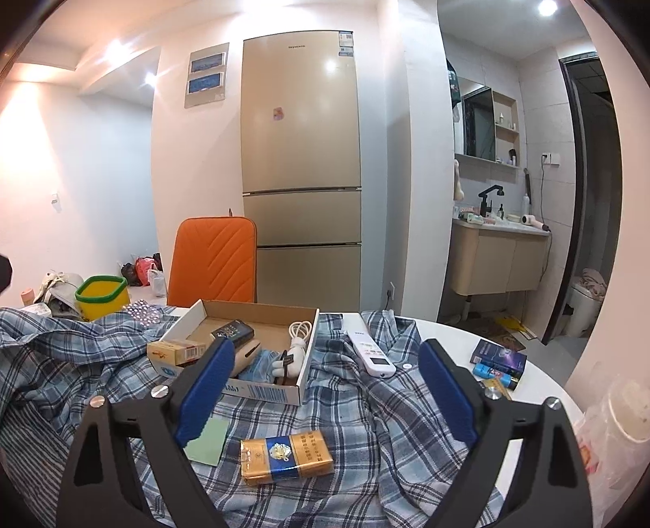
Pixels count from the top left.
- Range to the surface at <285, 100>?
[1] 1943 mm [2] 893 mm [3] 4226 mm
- 2
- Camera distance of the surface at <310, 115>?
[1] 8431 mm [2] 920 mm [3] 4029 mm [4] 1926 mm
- 2
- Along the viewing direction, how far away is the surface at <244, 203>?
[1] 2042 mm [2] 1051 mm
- 2
